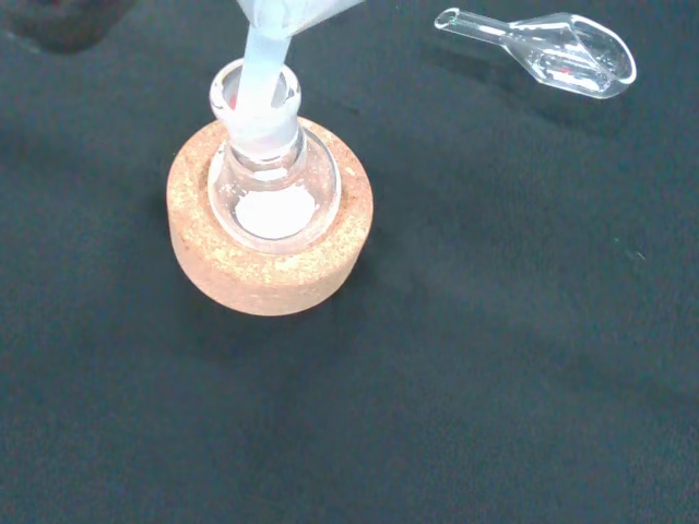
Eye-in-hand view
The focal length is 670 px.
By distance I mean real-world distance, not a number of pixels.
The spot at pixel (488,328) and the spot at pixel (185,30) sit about 19.9 cm from each other.
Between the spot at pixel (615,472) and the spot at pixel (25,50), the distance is 30.8 cm.
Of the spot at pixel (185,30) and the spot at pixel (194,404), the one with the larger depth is the spot at pixel (185,30).
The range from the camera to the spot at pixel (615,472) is 27.1 cm.
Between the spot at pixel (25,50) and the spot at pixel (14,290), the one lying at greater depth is the spot at pixel (25,50).
